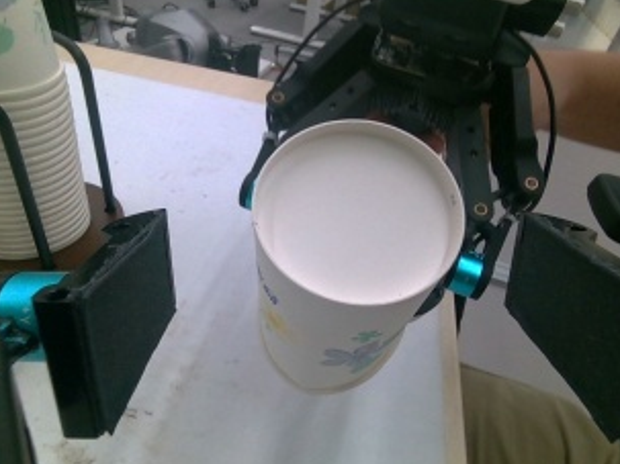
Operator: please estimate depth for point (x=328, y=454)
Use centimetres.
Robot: ~22.1 cm.
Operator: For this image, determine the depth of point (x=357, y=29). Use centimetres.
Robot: ~18.5 cm.
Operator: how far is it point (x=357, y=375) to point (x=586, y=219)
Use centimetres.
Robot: ~168.7 cm.
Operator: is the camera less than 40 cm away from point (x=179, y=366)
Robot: Yes.
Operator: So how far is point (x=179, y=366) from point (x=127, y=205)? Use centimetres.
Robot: ~16.0 cm.
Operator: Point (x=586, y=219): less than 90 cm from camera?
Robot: No.
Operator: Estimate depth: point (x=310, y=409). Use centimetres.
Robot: ~23.9 cm.
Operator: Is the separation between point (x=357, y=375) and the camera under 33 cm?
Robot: Yes.
